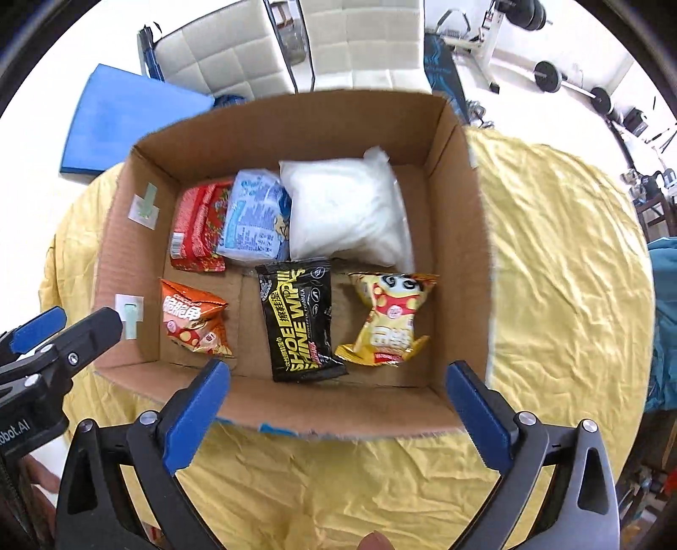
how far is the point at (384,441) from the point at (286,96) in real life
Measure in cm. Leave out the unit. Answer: 31
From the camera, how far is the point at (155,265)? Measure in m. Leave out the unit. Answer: 0.25
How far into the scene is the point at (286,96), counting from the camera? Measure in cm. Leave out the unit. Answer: 16
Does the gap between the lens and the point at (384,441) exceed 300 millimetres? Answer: nope
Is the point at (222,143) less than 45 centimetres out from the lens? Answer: yep
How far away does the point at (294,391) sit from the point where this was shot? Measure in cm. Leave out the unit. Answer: 20
